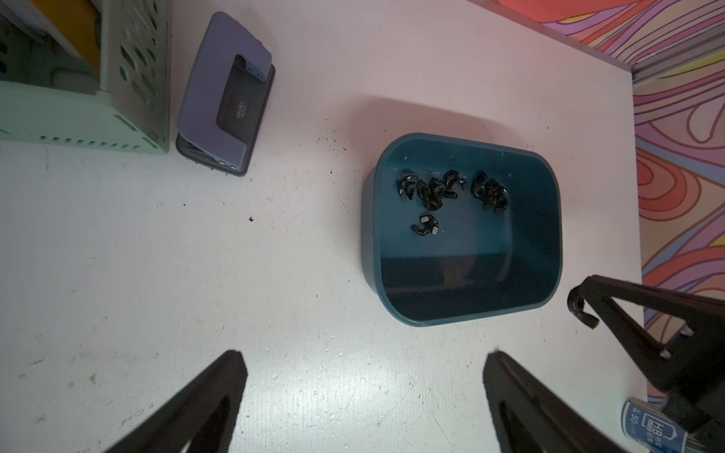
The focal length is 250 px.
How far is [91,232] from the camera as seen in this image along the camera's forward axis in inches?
7.67

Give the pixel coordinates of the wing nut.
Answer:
[578, 308]

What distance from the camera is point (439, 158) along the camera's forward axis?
0.286 meters

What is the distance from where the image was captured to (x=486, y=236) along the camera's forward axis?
34.3 centimetres

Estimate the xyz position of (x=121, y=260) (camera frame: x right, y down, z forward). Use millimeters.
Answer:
(-192, 28, 200)

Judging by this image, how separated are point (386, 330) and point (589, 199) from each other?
425 millimetres

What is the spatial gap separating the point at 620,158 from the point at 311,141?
0.590 metres

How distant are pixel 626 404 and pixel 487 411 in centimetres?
33.3

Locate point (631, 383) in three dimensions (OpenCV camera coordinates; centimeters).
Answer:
(49.2, 27.6, 46.2)

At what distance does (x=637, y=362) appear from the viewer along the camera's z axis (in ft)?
0.666

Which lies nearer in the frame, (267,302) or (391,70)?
(267,302)

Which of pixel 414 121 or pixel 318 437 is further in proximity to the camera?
pixel 414 121

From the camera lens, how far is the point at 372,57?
293mm

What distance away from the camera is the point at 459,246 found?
0.325 metres

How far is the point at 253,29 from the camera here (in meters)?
0.246

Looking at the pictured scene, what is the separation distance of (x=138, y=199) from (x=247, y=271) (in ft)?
0.333

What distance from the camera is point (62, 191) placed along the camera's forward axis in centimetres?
19.0

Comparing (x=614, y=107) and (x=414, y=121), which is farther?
(x=614, y=107)
